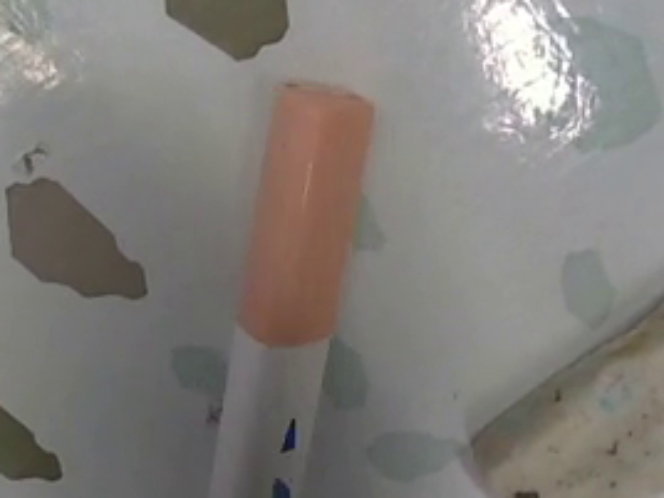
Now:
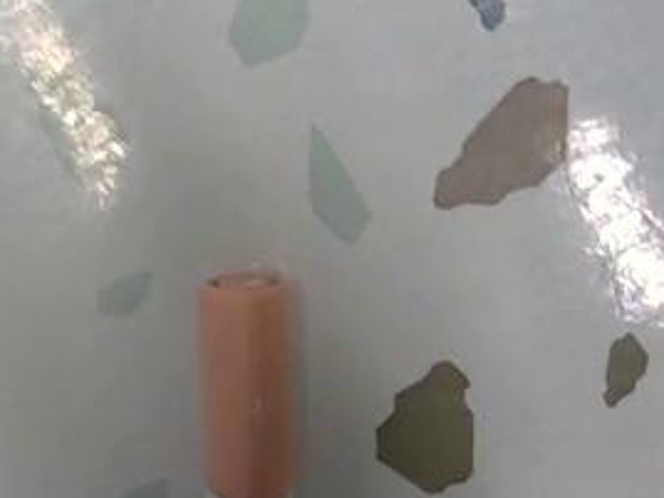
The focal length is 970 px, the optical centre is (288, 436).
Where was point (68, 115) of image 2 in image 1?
out of view
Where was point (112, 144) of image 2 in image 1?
out of view
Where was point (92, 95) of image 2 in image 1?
out of view
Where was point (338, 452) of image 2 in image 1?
[118, 8]
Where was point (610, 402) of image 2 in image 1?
out of view
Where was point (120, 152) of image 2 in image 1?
out of view
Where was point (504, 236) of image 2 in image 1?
out of view
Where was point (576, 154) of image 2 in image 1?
out of view
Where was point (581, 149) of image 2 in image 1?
out of view
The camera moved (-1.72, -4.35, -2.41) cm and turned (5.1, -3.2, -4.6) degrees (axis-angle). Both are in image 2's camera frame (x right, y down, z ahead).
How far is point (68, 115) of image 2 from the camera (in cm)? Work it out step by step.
Same point in image 1: out of view, so can't triangulate
Depth by eye ≈ 12.5 cm
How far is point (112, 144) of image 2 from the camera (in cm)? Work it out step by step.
Same point in image 1: out of view, so can't triangulate
Depth by eye ≈ 12.6 cm
